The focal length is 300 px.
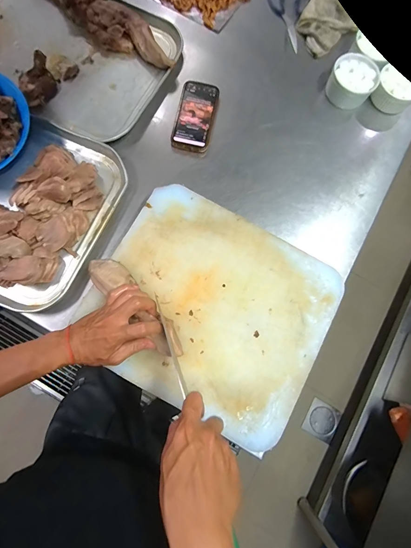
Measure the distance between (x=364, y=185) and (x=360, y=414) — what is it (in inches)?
41.25

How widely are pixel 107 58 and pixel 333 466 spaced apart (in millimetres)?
1587

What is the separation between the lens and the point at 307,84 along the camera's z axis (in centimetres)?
71.0

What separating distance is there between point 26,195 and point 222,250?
381 mm

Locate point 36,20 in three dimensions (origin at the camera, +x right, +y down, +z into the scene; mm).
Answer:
(-390, -582, 683)

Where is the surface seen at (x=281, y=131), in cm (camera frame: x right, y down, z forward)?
(17.2, -32.3, 67.2)

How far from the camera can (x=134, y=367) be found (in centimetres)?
48.2

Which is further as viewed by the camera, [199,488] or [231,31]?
[231,31]

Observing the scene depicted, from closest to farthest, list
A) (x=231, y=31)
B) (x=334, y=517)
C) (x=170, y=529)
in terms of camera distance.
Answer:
(x=170, y=529), (x=231, y=31), (x=334, y=517)

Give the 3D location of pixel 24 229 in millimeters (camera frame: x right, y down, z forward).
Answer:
(-332, -82, 546)

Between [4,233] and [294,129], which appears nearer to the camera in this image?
[4,233]

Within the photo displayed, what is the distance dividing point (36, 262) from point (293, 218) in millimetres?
502

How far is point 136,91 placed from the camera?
0.66 metres

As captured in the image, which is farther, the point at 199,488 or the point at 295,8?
the point at 295,8

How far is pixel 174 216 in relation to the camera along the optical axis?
21.47 inches

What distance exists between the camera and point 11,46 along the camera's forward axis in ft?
2.19

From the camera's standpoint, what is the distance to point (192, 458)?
0.995 ft

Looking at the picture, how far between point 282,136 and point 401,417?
3.397ft

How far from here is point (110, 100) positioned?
0.65m

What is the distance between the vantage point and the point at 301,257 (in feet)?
1.80

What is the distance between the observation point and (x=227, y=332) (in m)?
0.51

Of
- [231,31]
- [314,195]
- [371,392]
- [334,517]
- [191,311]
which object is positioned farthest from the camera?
[371,392]

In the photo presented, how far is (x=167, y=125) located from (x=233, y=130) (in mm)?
144
